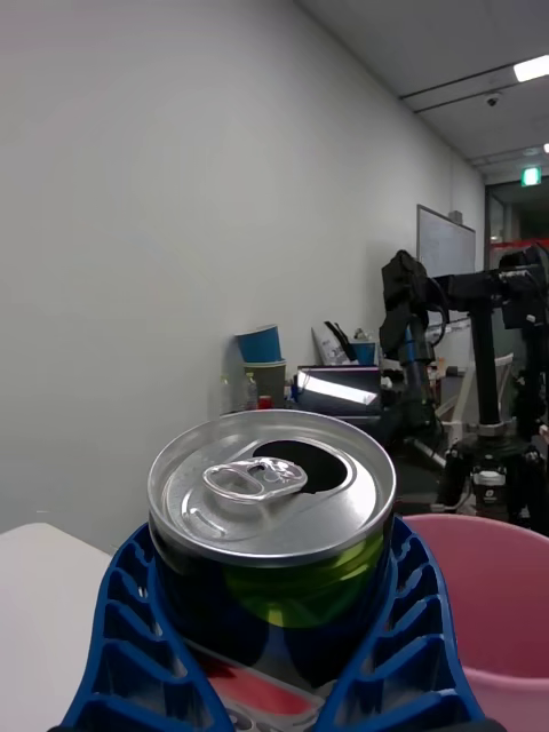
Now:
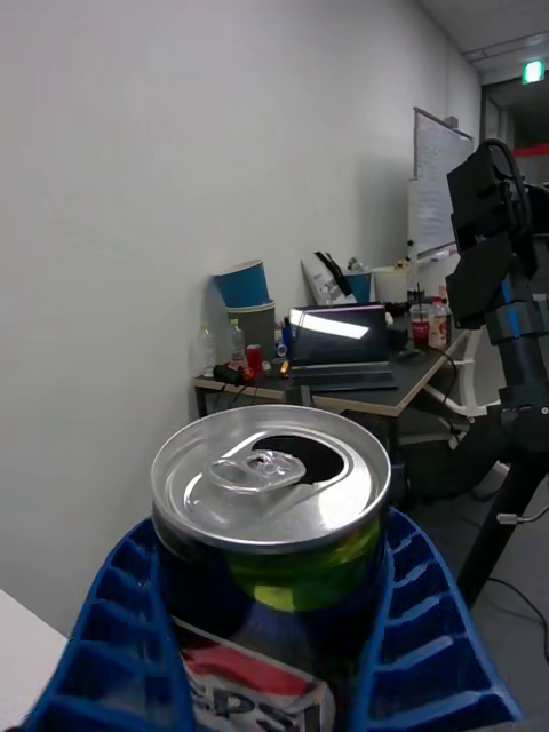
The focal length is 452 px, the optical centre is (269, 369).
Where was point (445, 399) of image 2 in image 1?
[433, 454]
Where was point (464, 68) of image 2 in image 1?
[469, 171]
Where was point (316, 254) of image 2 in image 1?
[325, 323]
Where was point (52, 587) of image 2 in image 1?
hidden
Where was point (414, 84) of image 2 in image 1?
[420, 183]
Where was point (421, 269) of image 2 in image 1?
hidden
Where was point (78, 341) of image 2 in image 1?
[120, 379]
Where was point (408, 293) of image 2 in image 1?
hidden
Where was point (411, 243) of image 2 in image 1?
hidden
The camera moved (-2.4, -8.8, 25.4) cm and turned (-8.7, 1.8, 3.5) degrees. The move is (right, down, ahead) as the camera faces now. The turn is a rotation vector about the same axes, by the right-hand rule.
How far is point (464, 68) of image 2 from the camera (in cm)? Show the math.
In image 1: (469, 171)
Lens distortion: too large to triangulate
Depth ≈ 461.4 cm
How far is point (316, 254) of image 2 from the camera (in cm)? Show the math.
In image 1: (325, 323)
Lens distortion: small
With the camera's turn undone = (325, 323) rotated by (8.7, -1.8, -3.5) degrees = (307, 249)
Parallax in x = 307 - 316 = -9 px, too small to triangulate
Depth ≈ 236.7 cm
